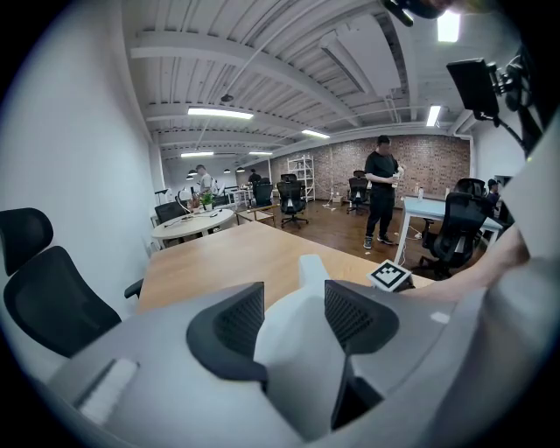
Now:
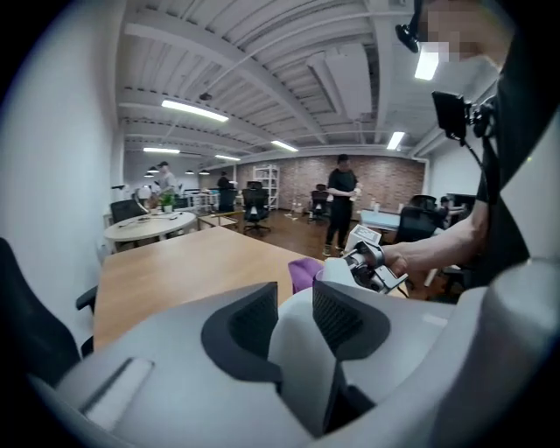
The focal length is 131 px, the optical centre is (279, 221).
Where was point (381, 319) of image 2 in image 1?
on the gripper
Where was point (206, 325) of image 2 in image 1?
on the gripper
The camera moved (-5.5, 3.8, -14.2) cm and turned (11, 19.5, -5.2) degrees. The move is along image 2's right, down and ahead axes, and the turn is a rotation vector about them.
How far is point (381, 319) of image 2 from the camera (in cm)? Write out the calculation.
Same point in image 1: it moves with the camera, so can't triangulate
Depth by eye ≈ 5.3 cm
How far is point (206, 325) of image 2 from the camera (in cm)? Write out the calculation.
Same point in image 1: it moves with the camera, so can't triangulate
Depth by eye ≈ 5.6 cm
